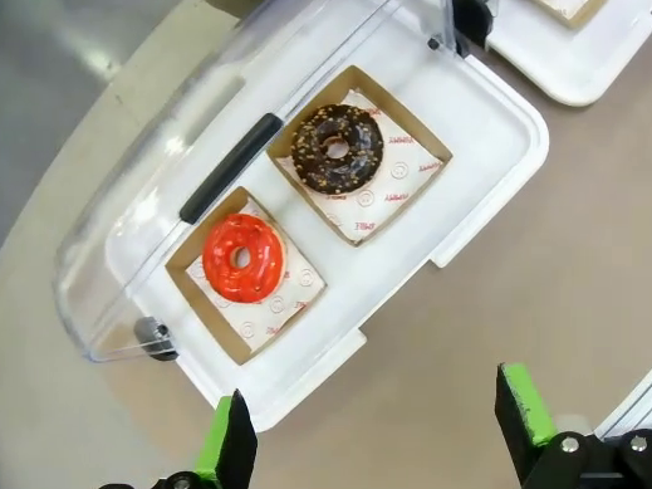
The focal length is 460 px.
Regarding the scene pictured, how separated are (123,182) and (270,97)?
138 millimetres

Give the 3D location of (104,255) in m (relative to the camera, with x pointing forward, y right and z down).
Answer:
(0.334, -0.176, 0.008)

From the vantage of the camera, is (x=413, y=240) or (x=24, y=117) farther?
(x=24, y=117)

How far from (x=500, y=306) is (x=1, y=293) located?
2.179m

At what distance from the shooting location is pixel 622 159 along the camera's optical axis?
0.400m

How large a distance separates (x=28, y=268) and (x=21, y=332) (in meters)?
0.300

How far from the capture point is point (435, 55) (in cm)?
43.5

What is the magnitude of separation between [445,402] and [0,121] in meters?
2.368

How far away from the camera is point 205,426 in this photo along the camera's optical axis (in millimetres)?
495

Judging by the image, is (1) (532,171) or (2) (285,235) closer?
(1) (532,171)

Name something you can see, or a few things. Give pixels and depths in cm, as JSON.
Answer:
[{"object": "chocolate donut", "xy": [338, 147], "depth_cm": 44.7}, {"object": "red donut", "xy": [243, 258], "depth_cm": 47.9}]

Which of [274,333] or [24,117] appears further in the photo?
[24,117]

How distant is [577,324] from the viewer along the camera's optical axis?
0.408 metres

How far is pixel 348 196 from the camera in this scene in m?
0.459

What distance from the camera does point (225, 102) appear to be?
0.310 meters

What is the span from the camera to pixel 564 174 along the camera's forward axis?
0.416 metres

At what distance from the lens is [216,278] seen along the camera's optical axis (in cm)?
46.0

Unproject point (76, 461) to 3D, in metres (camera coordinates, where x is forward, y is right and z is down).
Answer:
(1.618, -1.091, 0.939)
